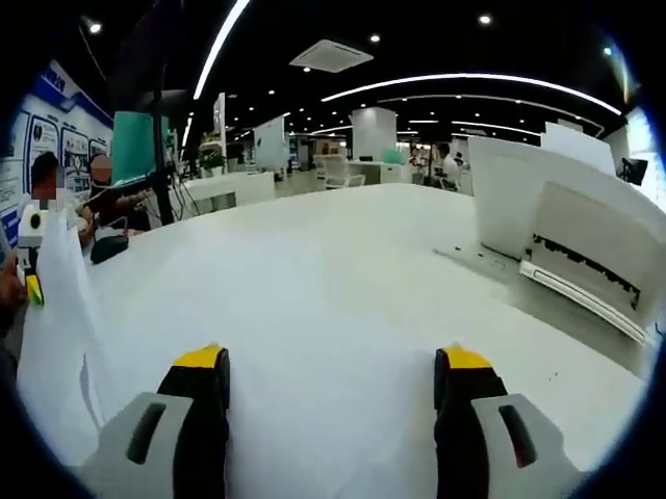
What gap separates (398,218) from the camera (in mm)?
386

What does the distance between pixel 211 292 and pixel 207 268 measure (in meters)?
0.055

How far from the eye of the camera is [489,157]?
178 mm

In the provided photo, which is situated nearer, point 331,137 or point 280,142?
point 280,142

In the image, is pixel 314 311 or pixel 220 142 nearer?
pixel 314 311

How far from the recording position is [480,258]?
9.24 inches

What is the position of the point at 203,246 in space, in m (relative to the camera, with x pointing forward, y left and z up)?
(0.283, 0.189, 0.008)

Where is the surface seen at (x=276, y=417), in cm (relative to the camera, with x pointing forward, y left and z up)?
(8.3, 2.8, -8.2)

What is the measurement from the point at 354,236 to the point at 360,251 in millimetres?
50

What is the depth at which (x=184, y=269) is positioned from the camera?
0.221 m

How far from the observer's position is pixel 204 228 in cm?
36.6

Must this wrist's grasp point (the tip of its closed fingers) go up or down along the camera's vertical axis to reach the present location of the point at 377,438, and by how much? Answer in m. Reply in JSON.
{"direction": "down", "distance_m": 0.031}

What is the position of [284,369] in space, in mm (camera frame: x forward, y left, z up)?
(113, 28, -68)

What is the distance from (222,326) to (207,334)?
1.3 cm

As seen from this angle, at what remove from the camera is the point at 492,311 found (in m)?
0.145

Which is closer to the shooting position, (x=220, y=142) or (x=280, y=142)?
(x=280, y=142)

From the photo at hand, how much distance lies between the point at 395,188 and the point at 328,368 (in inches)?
28.46

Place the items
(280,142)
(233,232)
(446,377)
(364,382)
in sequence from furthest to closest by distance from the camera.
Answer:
(280,142) → (233,232) → (364,382) → (446,377)

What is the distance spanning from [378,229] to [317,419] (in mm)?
287

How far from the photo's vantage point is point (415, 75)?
9.229 feet

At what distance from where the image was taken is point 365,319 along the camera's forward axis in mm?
154

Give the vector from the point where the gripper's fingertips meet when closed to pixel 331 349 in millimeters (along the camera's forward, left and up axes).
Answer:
(1, 12, -6)

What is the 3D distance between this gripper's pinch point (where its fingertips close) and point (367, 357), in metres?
0.015

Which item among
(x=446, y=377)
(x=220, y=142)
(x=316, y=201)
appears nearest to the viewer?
(x=446, y=377)

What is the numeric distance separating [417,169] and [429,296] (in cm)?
385.4

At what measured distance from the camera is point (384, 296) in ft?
0.581

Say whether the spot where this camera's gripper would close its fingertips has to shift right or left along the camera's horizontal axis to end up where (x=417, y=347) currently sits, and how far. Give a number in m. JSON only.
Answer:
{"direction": "right", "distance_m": 0.044}
